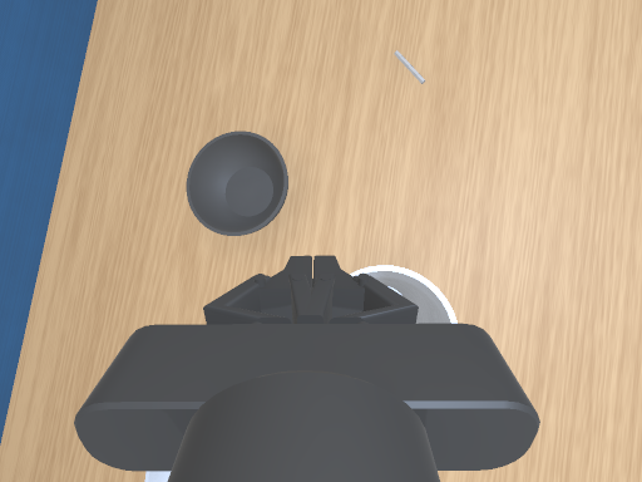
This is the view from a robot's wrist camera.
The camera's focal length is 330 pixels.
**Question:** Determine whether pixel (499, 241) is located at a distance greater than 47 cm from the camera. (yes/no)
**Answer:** No

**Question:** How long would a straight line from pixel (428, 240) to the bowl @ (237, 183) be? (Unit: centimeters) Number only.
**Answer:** 17.8

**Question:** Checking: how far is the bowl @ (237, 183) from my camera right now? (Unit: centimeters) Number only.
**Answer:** 30.7

